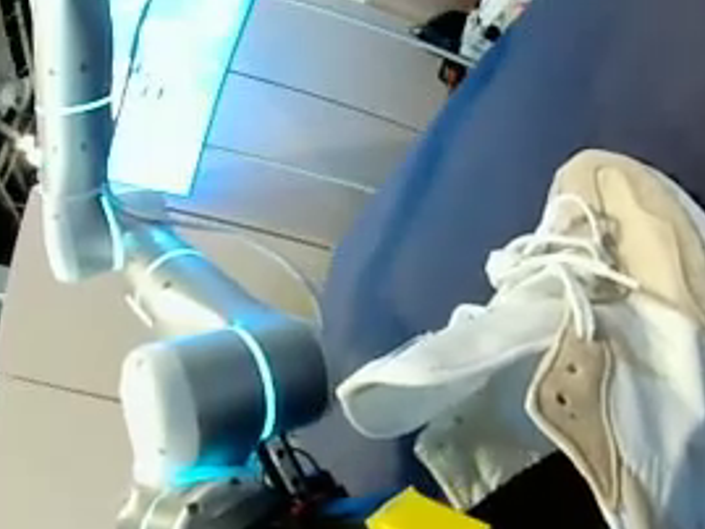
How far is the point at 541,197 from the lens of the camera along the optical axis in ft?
1.377

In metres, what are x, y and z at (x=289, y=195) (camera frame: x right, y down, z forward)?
(-0.276, -0.310, 2.425)

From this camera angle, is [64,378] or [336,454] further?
[64,378]

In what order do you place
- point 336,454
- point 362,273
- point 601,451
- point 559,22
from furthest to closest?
1. point 362,273
2. point 336,454
3. point 559,22
4. point 601,451

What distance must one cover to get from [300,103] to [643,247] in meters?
2.584

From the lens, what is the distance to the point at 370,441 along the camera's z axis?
636 millimetres

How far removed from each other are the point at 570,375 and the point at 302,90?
267.0 cm

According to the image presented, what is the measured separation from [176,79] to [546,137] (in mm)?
1808

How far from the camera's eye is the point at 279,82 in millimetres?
2629

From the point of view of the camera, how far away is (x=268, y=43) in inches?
104.71

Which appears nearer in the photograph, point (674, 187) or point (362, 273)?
point (674, 187)

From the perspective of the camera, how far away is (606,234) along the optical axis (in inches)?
8.83

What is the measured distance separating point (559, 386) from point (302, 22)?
2.927m

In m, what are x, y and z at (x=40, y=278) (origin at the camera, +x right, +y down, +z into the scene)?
(-1.295, -0.003, 2.054)

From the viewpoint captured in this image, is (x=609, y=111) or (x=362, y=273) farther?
(x=362, y=273)

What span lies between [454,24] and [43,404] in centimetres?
261.6

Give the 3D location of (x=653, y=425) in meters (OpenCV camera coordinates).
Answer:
(0.103, 0.051, 0.163)

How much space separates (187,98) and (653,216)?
199.4 cm

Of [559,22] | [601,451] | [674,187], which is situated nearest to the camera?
[601,451]

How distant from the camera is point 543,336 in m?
0.184

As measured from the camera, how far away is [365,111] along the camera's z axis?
9.026ft

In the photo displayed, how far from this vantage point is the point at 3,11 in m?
5.113

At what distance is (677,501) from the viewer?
150 mm
